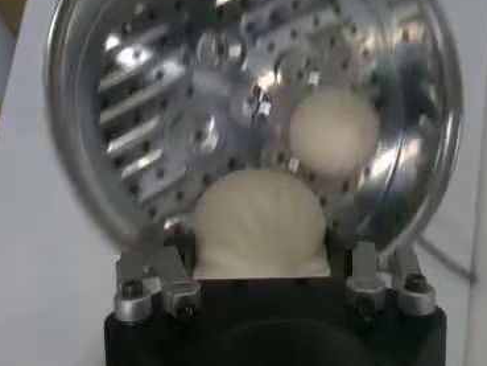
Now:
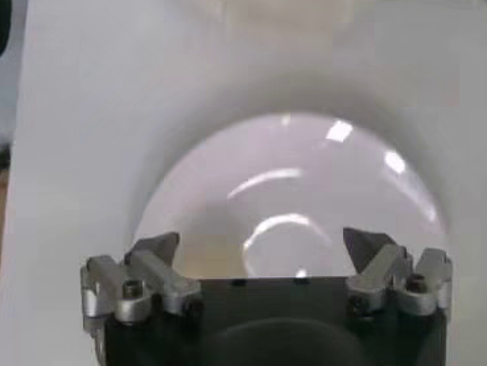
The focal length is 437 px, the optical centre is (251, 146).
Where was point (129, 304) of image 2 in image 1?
on the gripper
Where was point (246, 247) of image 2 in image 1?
out of view
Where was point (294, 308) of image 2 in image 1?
on the gripper
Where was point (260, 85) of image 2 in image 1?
hidden
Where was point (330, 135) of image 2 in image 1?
hidden
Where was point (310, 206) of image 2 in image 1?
out of view
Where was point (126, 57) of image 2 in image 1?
[69, 260]
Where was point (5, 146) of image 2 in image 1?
out of view
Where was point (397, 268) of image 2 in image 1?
on the gripper
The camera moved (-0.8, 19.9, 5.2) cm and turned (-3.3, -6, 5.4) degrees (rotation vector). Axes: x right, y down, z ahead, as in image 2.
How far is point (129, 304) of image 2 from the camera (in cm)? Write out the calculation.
Match in image 1: it moves with the camera, so can't triangulate
Depth ≈ 14.1 cm
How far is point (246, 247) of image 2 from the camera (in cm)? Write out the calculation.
Match in image 1: out of view, so can't triangulate
Depth ≈ 43.0 cm
